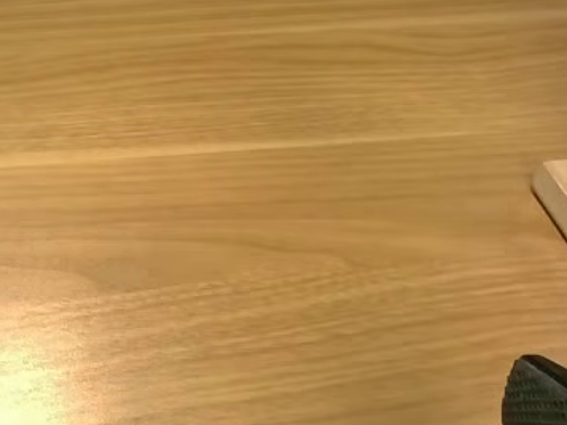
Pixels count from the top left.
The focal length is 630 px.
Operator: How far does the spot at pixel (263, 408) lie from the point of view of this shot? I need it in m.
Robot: 0.221 meters.
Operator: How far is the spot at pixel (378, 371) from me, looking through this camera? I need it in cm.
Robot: 23.7 centimeters.
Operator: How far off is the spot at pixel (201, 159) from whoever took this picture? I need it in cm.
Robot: 30.4 centimeters.
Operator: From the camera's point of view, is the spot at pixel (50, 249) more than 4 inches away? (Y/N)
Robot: Y.
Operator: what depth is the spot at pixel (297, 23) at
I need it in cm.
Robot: 39.9 centimeters.
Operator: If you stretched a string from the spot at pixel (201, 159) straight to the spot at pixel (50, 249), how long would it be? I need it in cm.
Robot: 8.6 centimeters.
